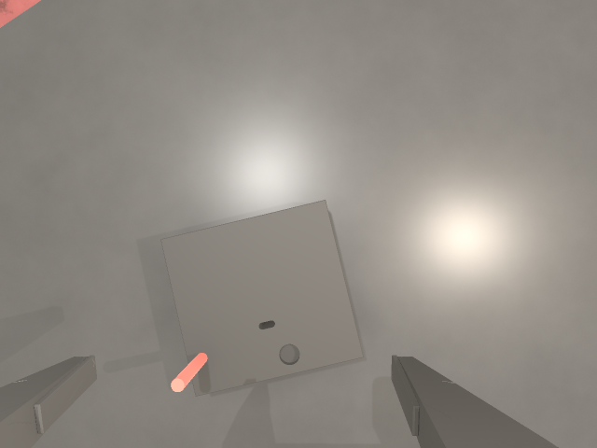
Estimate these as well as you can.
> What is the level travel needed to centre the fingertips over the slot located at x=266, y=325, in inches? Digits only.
1.3
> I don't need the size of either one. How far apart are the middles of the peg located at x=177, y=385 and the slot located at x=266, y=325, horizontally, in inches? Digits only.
2.2
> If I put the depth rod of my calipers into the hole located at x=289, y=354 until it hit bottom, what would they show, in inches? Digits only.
0.2
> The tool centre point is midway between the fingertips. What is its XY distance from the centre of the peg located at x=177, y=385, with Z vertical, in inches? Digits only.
3.4
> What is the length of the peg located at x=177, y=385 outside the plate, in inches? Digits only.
2.2
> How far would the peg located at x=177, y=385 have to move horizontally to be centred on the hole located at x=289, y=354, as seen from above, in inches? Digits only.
2.7
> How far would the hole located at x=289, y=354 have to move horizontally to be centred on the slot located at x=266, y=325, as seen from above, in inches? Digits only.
1.1
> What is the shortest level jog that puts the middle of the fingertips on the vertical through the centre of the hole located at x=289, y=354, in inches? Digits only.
2.1
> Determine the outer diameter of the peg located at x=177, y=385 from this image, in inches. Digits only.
0.3
